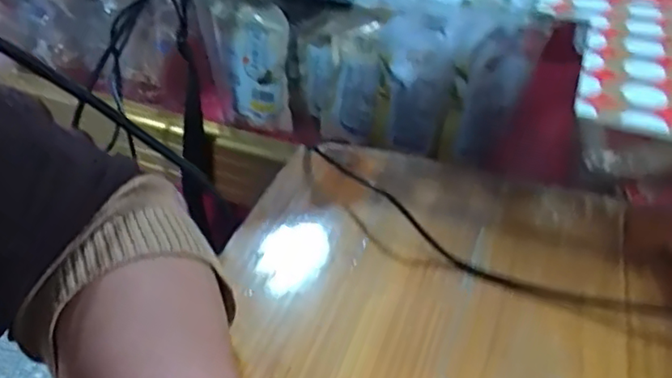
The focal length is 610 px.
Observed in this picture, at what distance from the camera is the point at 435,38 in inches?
17.77

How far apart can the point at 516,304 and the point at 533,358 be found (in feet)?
0.114

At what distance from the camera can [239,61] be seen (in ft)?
1.640

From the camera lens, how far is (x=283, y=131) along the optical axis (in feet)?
1.764

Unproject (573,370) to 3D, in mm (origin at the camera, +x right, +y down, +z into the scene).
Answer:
(113, 87, 295)

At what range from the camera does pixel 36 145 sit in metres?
0.246

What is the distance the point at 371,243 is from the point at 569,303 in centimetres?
11.2

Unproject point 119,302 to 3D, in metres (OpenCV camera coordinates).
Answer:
(-0.083, 0.044, 0.227)

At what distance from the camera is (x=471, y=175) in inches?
16.59

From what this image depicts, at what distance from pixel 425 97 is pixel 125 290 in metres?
0.293

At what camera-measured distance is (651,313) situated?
0.318 meters

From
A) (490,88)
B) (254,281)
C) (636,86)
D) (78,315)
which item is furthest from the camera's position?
(490,88)

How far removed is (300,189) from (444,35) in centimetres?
15.7

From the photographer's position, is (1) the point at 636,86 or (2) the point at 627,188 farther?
(2) the point at 627,188

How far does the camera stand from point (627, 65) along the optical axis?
12.90 inches

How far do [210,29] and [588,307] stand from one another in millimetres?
357

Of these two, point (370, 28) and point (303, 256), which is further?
point (370, 28)

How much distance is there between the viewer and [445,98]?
45.2 centimetres

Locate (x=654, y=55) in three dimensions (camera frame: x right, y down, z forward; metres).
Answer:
(0.177, -0.074, 0.350)

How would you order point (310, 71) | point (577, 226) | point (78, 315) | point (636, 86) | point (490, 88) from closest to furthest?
1. point (78, 315)
2. point (636, 86)
3. point (577, 226)
4. point (490, 88)
5. point (310, 71)

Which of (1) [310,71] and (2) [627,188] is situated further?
(1) [310,71]

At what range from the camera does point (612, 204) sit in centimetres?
39.8

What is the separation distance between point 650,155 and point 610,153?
2.3 centimetres
